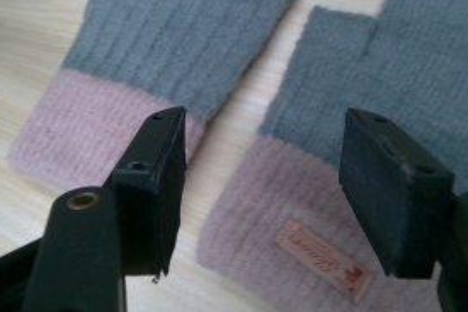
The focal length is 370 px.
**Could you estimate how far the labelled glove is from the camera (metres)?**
~0.136 metres

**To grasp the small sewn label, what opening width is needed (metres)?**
~0.010 metres

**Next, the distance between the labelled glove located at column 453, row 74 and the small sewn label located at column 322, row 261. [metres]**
~0.083 metres

